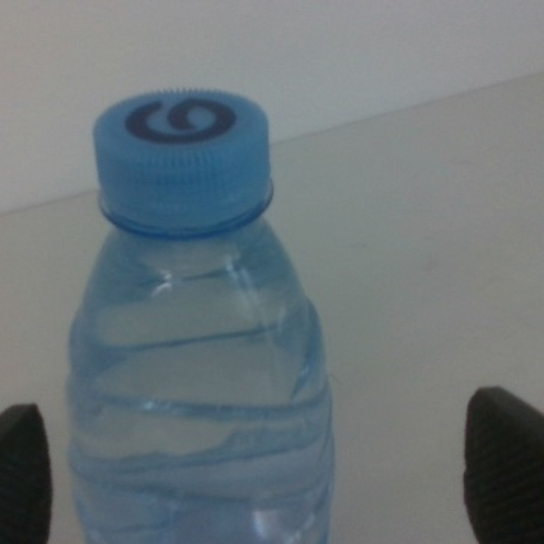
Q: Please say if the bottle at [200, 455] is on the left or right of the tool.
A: left
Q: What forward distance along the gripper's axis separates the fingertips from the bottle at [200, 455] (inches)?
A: 4.9 in
